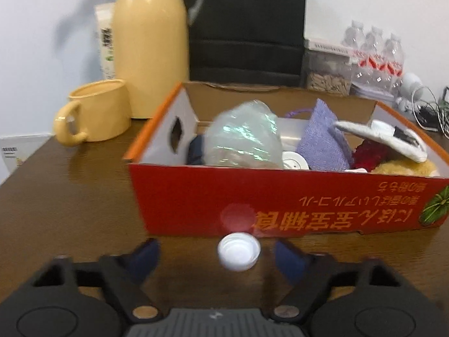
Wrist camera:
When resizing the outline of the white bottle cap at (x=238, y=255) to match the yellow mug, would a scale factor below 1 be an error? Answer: yes
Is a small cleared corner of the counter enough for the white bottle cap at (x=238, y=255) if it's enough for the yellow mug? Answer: yes
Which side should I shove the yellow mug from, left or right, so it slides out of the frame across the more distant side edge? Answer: left
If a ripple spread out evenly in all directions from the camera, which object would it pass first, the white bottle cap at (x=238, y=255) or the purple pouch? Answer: the white bottle cap
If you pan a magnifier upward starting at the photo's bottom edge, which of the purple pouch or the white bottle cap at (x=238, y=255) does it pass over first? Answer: the white bottle cap
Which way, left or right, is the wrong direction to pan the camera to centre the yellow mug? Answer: right
